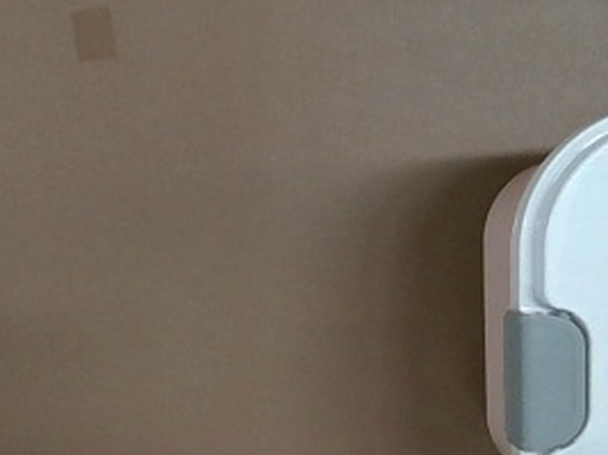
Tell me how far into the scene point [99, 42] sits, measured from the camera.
53 centimetres from the camera.
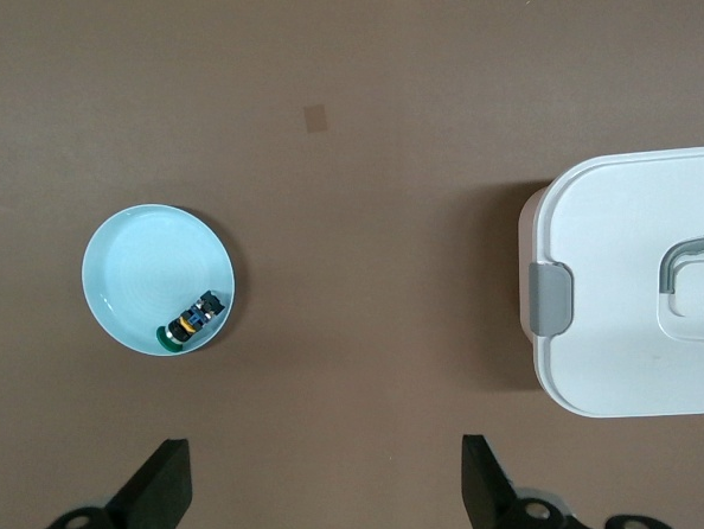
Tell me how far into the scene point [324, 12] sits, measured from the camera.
51 centimetres from the camera.
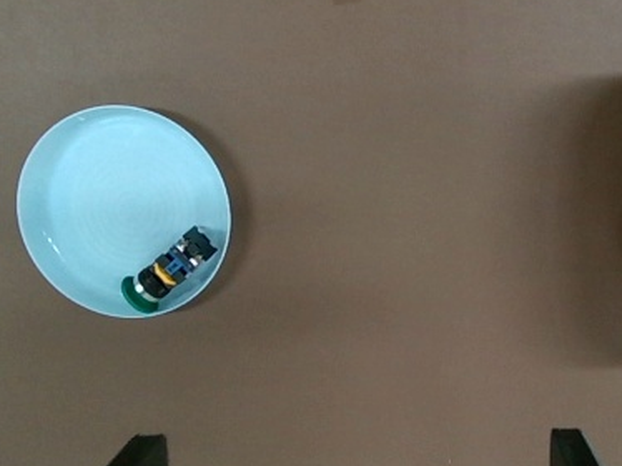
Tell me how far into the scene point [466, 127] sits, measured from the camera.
53 centimetres from the camera.
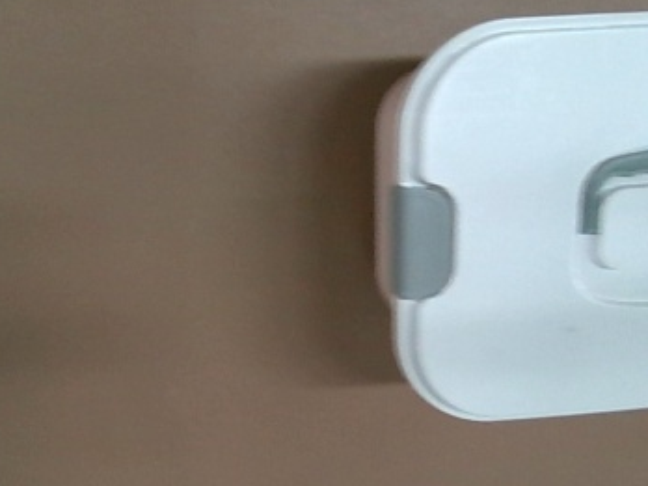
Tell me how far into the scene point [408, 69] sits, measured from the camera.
55 centimetres from the camera.
